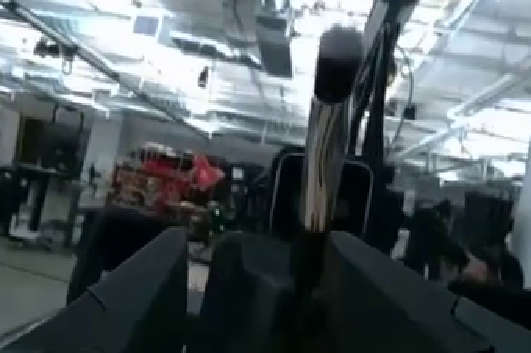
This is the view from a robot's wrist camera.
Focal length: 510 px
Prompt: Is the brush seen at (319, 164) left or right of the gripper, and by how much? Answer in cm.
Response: right by 1.1 centimetres

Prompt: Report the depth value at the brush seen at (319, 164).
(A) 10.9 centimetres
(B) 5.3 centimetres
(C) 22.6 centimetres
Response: A

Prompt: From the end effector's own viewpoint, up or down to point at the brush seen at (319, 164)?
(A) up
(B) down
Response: A

